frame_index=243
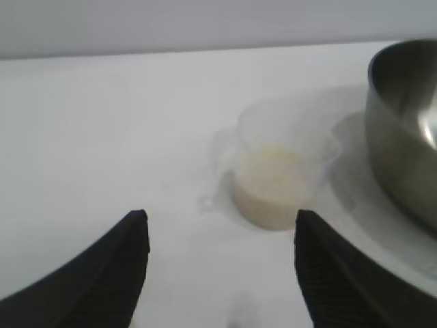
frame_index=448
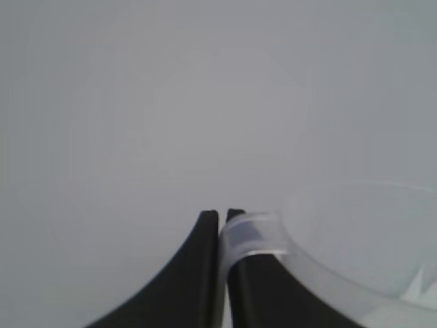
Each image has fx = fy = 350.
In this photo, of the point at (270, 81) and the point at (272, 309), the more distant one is the point at (270, 81).
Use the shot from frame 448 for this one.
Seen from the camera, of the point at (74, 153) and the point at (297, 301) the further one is the point at (74, 153).
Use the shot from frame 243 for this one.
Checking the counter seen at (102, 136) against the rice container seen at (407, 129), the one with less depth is the rice container.
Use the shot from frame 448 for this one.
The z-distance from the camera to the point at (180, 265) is 84 mm.
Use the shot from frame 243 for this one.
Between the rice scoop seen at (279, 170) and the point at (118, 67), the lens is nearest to the rice scoop seen at (279, 170).
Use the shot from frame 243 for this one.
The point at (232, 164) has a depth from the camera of 310 mm.
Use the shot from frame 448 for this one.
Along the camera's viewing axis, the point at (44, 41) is 334 mm out.
